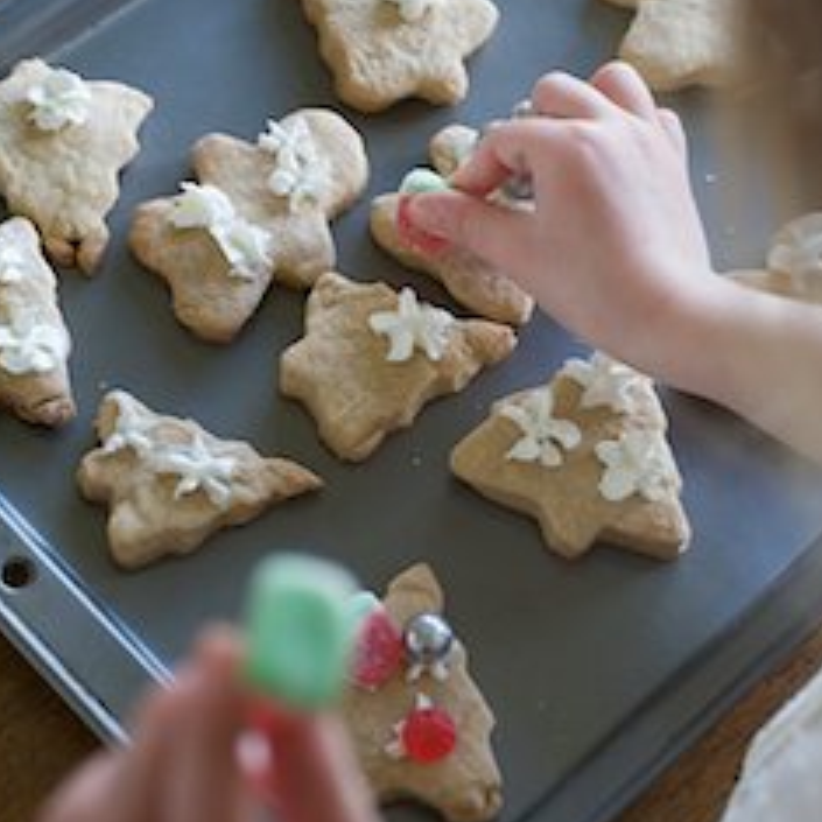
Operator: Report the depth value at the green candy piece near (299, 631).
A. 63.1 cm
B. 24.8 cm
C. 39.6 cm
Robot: A
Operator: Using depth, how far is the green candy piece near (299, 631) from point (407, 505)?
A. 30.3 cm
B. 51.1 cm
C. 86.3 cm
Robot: A
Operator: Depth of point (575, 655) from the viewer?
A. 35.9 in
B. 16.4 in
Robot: A
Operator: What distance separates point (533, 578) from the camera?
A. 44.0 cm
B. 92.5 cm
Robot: B
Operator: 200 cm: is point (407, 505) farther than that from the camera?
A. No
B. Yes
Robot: A
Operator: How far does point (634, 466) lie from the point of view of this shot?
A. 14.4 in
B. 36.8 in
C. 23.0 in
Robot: B
